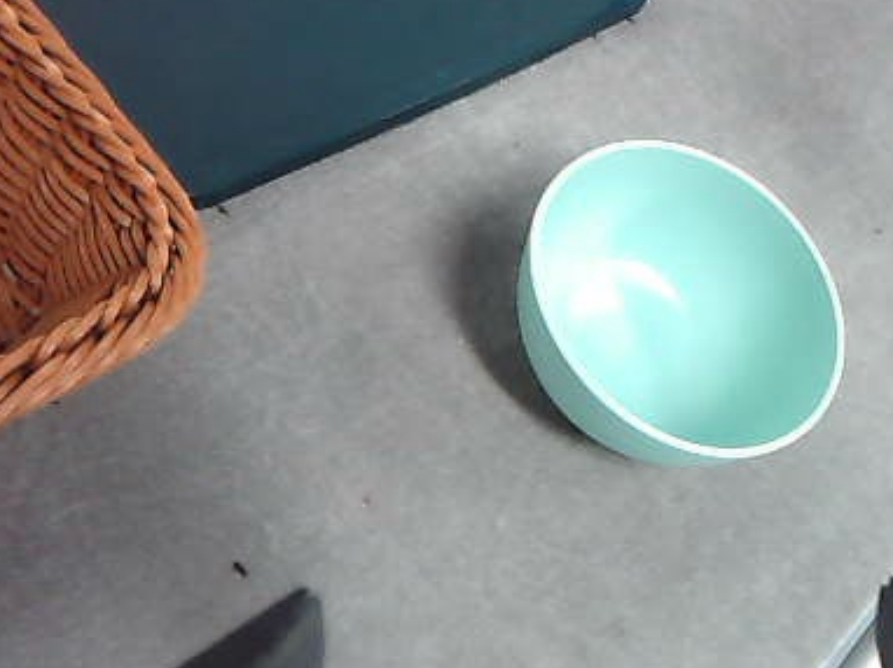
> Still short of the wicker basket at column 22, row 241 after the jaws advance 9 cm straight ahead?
Yes.
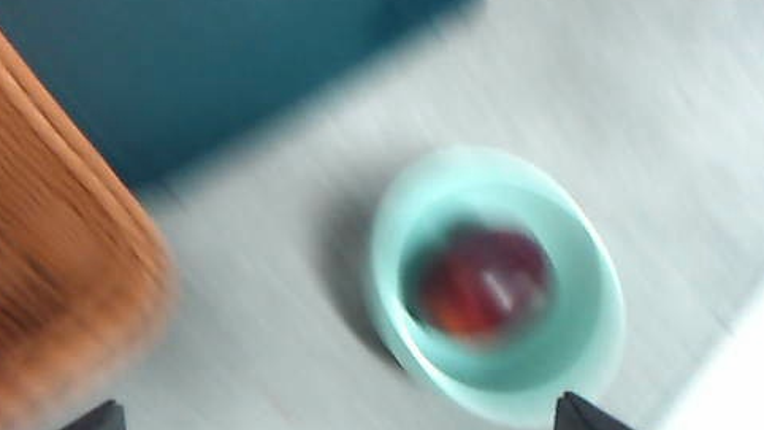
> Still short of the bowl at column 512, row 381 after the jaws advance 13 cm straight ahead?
Yes.
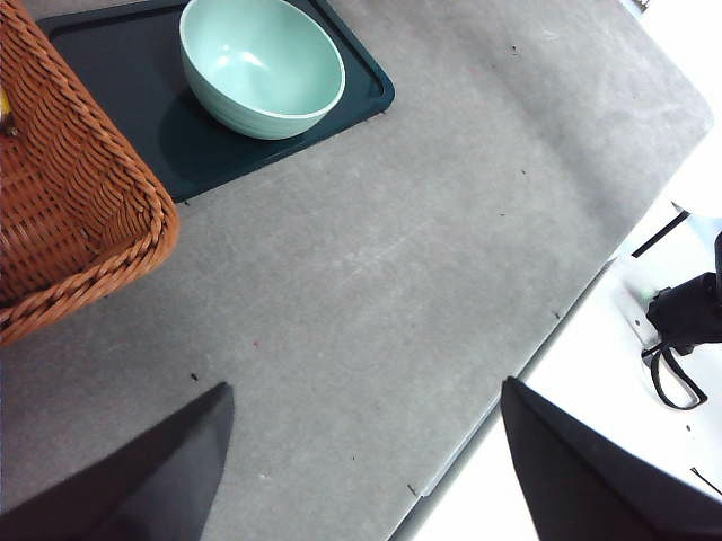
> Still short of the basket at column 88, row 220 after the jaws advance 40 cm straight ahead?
No.
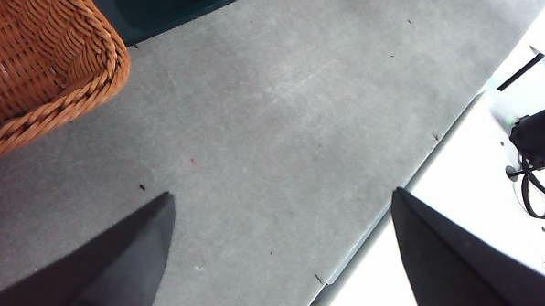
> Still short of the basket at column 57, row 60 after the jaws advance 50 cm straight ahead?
No.
